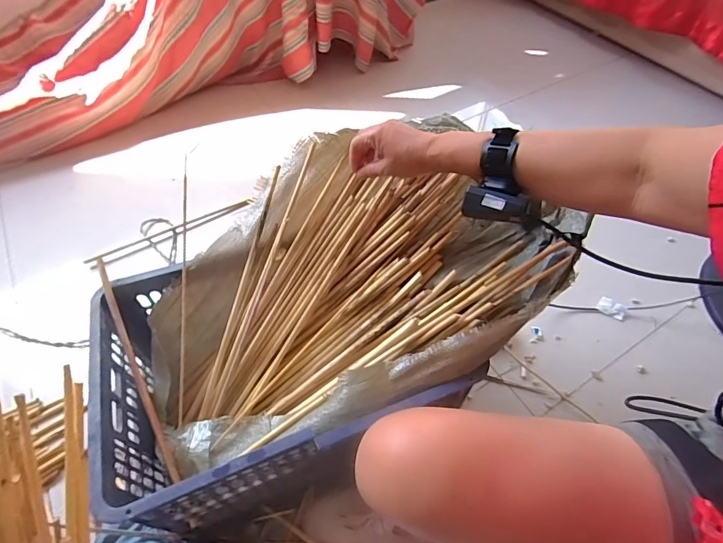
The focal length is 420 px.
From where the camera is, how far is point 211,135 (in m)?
1.335

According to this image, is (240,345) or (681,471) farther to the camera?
(240,345)

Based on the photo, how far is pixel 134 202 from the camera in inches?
47.92

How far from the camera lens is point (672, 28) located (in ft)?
4.687

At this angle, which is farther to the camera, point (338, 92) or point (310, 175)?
point (338, 92)

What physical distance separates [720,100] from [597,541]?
162.4cm

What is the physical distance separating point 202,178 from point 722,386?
137.4 cm

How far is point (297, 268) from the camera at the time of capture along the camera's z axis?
2.195ft

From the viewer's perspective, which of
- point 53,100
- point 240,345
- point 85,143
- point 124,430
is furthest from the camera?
point 85,143

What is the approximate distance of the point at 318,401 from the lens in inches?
22.62

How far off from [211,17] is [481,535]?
1.459m

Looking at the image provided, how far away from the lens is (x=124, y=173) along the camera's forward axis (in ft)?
4.005

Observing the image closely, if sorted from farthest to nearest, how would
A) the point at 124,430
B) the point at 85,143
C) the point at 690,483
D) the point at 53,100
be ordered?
the point at 85,143 > the point at 53,100 > the point at 124,430 > the point at 690,483

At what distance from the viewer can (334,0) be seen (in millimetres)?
1396

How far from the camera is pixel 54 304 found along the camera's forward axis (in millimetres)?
956

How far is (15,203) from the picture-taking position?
1.106 meters

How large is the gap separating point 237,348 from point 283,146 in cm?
92.0

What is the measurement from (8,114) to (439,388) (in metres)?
1.314

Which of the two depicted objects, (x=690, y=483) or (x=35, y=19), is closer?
(x=690, y=483)

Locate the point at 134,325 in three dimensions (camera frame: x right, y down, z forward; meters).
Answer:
(-0.362, 0.086, 0.677)

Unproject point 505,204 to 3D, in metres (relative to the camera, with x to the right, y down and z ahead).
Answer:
(0.156, -0.073, 0.461)

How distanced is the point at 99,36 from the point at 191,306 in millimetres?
947

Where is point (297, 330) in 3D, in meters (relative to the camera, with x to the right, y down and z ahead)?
(-0.099, 0.092, 0.662)
